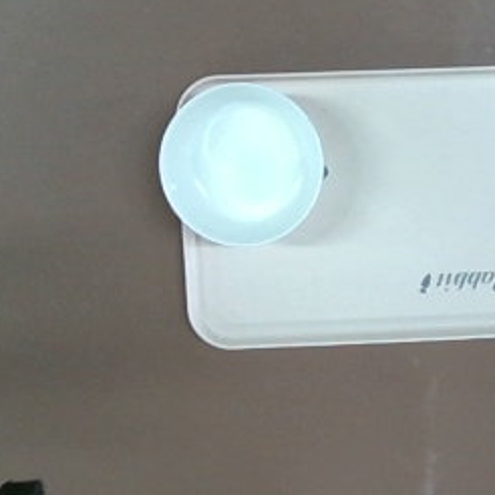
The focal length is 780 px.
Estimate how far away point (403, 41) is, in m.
0.613
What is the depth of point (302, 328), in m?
0.639
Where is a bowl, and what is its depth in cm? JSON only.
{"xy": [240, 153], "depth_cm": 60.4}
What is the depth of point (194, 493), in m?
0.656
